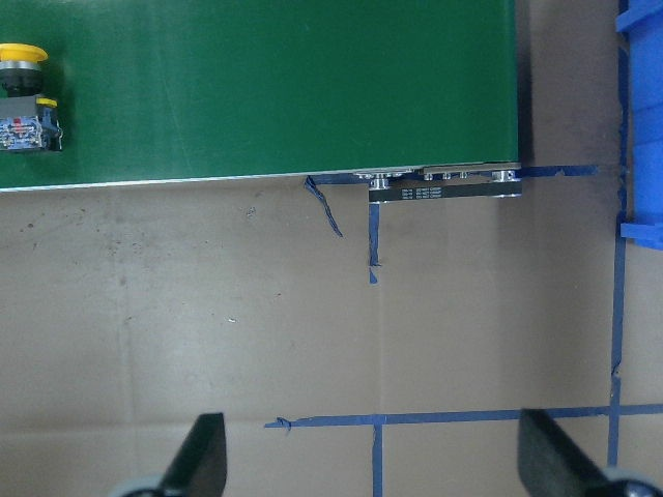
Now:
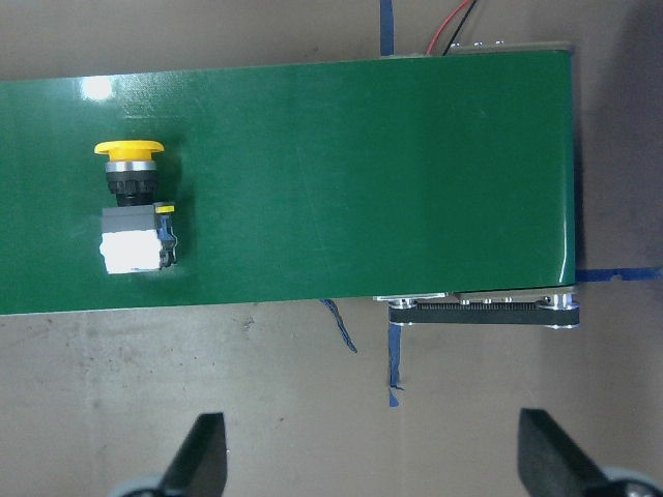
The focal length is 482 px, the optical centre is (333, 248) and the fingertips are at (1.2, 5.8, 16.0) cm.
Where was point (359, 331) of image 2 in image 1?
[344, 218]
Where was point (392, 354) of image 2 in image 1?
[371, 238]
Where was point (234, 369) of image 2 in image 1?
[239, 251]
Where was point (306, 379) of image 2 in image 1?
[299, 259]
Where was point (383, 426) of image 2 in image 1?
[365, 300]
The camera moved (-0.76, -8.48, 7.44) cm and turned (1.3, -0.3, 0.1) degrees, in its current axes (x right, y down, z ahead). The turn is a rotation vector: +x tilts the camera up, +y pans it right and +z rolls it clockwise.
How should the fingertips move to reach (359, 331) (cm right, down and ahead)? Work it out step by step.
Match in image 1: (344, 218)
Lens distortion: small
Without the rotation = (344, 218) rotated by (-1.3, 0.3, -0.1) degrees = (346, 229)
Disparity in y = 229 − 331 = -102 px
Pixels from centre = 229 − 248 = -19 px
Depth = (focal length × move down − pixels from centre × move ahead) ÷ disparity = (482 × (-8.48) − (-19) × 7.44) ÷ (-102) = (-4087.36 − (-141.36)) ÷ (-102) = -3946 ÷ (-102) = 38.7 cm
Right of the camera = (x − centre x) × depth ÷ focal length = (359 − 333) × 38.7 ÷ 482 = 2.1 cm
Down from the camera = (y − centre y) × depth ÷ focal length = (331 − 248) × 38.7 ÷ 482 = 6.7 cm
Offset = (right, down, depth) − fingertips = (2.1, 6.7, 38.7) − (1.2, 5.8, 16.0) = (0.9, 0.9, 22.7) cm
Between the fingers? no
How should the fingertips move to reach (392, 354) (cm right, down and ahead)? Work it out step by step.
Match in image 1: (371, 238)
Lens distortion: small
Without the rotation = (371, 238) rotated by (-1.3, 0.3, -0.1) degrees = (374, 249)
Disparity in y = 249 − 354 = -105 px
Pixels from centre = 249 − 248 = 1 px
Depth = (focal length × move down − pixels from centre × move ahead) ÷ disparity = (482 × (-8.48) − 1 × 7.44) ÷ (-105) = (-4087.36 − 7.44) ÷ (-105) = -4094.8 ÷ (-105) = 39.0 cm
Right of the camera = (x − centre x) × depth ÷ focal length = (392 − 333) × 39.0 ÷ 482 = 4.8 cm
Down from the camera = (y − centre y) × depth ÷ focal length = (354 − 248) × 39.0 ÷ 482 = 8.6 cm
Offset = (right, down, depth) − fingertips = (4.8, 8.6, 39.0) − (1.2, 5.8, 16.0) = (3.6, 2.8, 23.0) cm
Between the fingers? no
